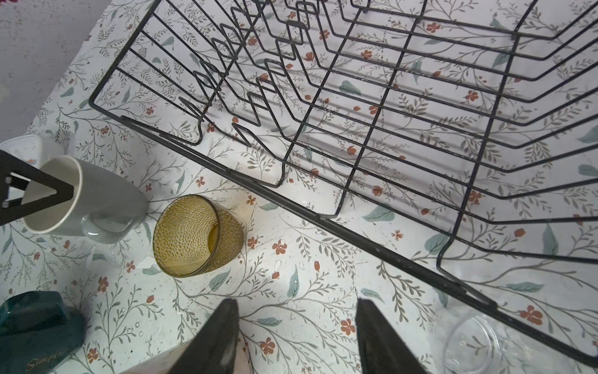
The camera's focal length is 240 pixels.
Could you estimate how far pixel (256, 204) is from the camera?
312 mm
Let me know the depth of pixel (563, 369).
210 mm
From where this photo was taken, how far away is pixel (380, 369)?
74 mm
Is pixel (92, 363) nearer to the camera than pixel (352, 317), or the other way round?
pixel (352, 317)
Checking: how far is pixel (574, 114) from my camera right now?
253 mm
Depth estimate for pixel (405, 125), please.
292 mm
